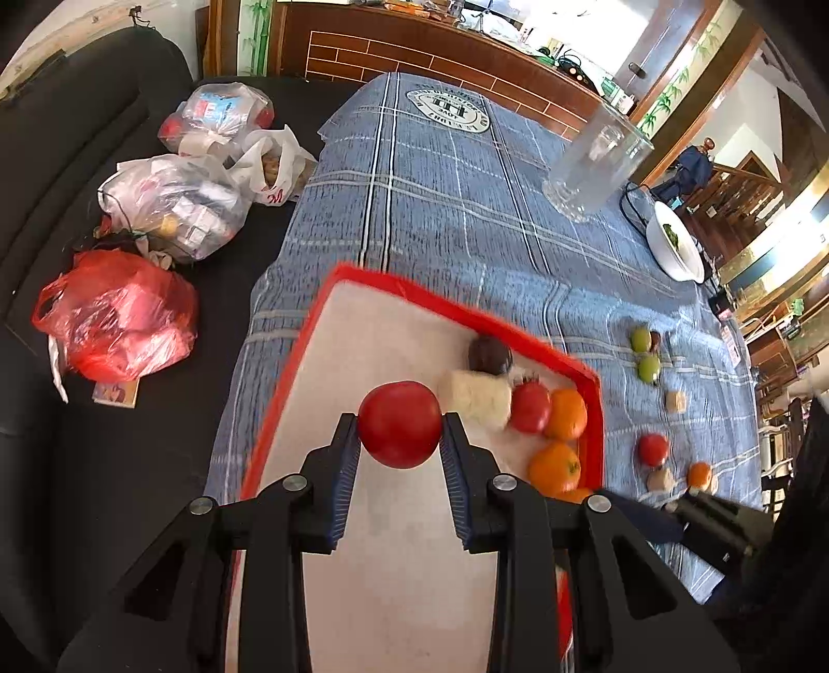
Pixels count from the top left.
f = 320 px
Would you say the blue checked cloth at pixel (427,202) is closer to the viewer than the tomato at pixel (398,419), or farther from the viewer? farther
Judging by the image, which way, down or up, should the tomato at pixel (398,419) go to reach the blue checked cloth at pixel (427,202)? up
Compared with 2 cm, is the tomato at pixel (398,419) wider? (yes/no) yes
